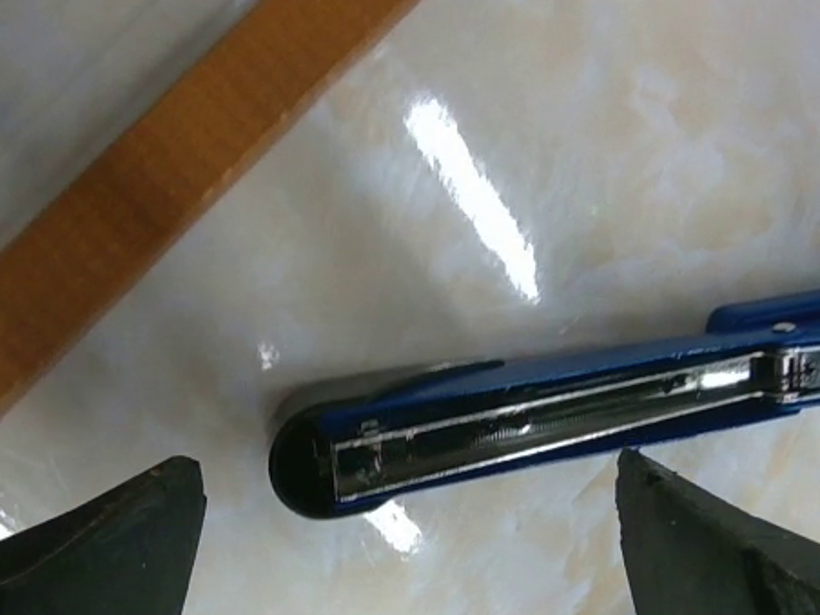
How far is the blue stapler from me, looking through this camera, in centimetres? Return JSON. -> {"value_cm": 19.2}
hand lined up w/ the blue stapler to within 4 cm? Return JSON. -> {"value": false}
